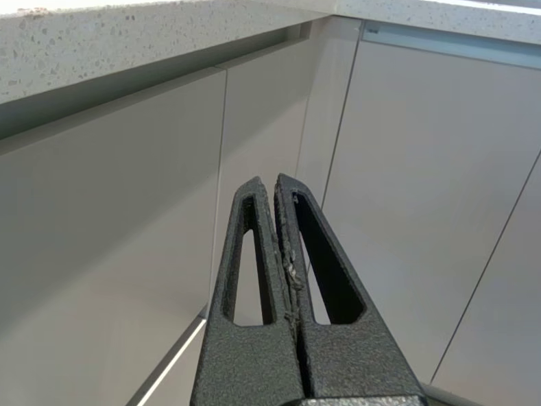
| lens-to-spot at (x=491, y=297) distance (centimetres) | 87.2 |
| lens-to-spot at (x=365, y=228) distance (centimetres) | 89.6 |
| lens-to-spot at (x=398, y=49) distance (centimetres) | 74.0 |
